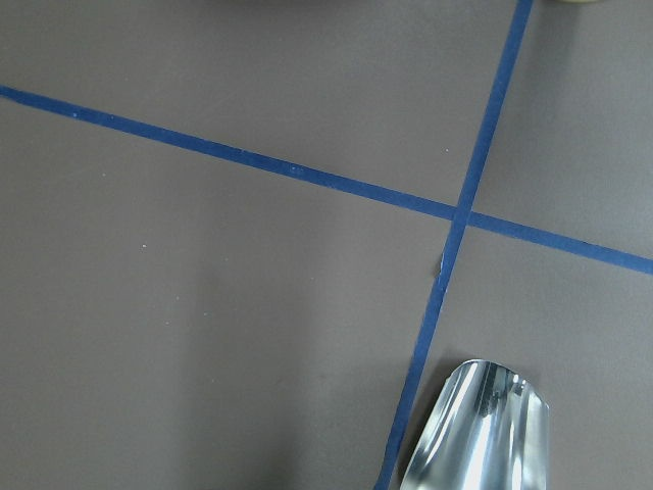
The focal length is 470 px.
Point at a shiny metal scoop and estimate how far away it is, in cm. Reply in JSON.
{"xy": [484, 441], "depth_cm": 32.5}
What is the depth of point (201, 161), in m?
0.337
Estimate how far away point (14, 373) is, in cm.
35.4
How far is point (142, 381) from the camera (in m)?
0.350
